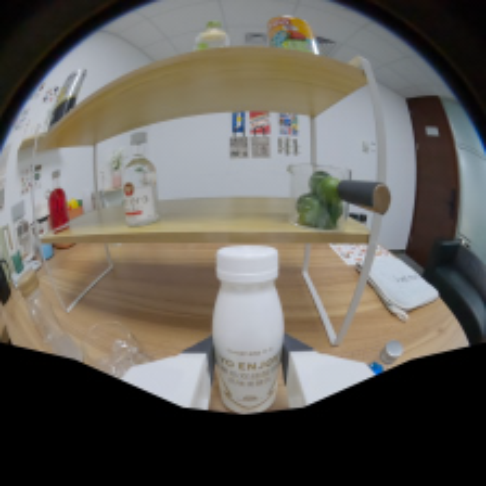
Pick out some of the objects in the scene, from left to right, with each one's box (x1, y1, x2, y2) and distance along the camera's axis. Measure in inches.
- clear wine glass: [85, 321, 152, 378]; 5.9 in
- clear glass bottle: [124, 132, 158, 226]; 6.0 in
- glass pitcher: [286, 163, 351, 230]; 5.7 in
- green vegetable: [295, 193, 321, 228]; 5.9 in
- green vegetable: [308, 171, 330, 195]; 5.3 in
- green vegetable: [317, 176, 341, 206]; 5.3 in
- green vegetable: [317, 204, 336, 230]; 5.8 in
- green vegetable: [328, 200, 343, 226]; 5.6 in

